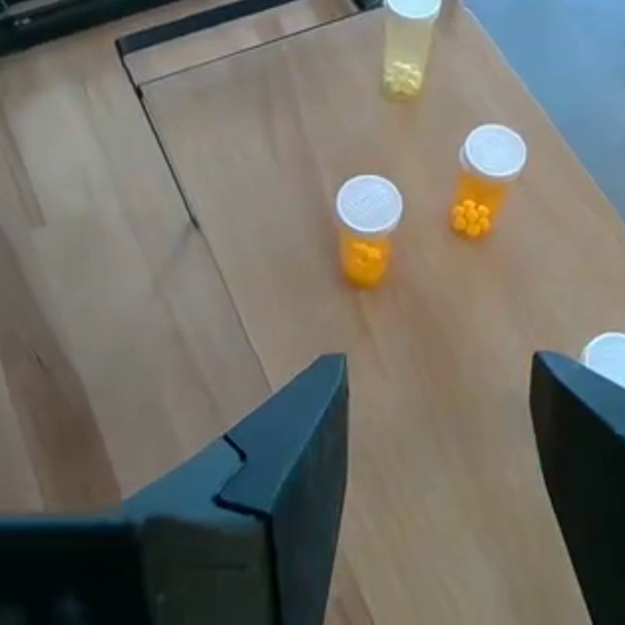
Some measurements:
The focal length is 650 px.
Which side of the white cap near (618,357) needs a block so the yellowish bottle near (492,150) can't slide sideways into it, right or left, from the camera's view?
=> left
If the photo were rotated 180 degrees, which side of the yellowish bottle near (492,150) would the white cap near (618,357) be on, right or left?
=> left
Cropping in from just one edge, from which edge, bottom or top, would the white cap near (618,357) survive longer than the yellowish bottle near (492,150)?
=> top
